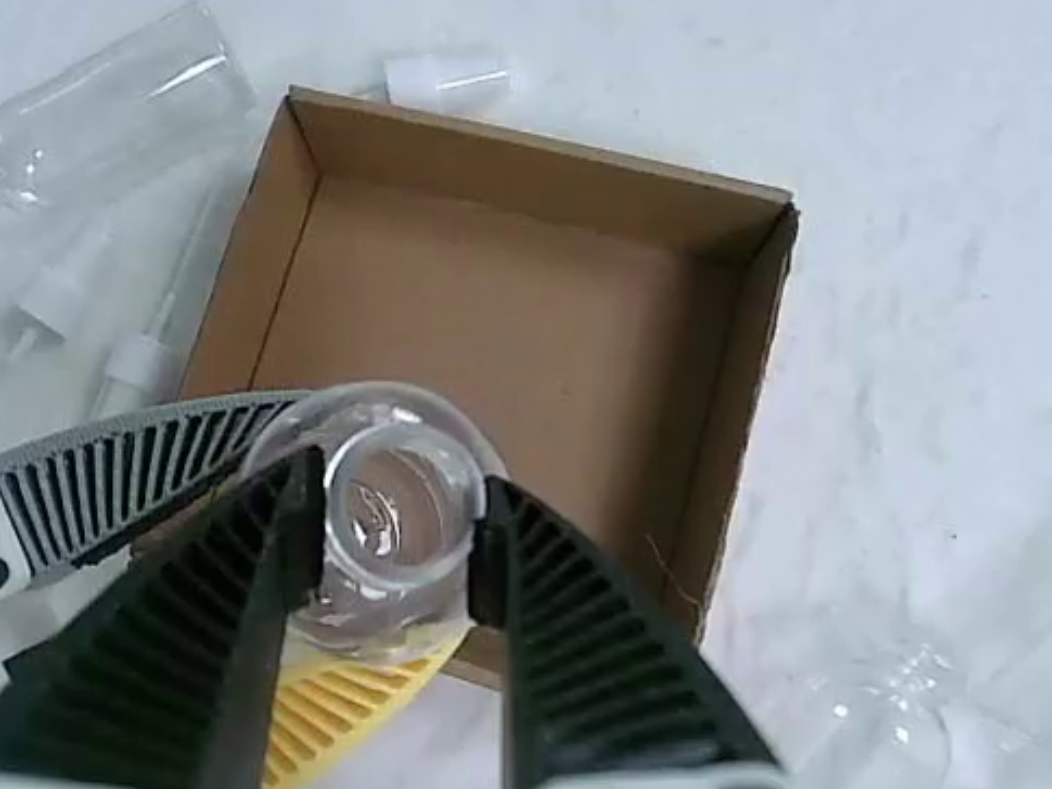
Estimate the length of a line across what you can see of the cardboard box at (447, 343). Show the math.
Real size ~ 16.0 cm
Edges: (215, 289), (751, 414)
Size in pixels = sqrt((751 - 215)**2 + (414 - 289)**2) = 550 px
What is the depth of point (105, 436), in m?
0.17
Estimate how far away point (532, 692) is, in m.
0.10
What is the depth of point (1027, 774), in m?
0.28
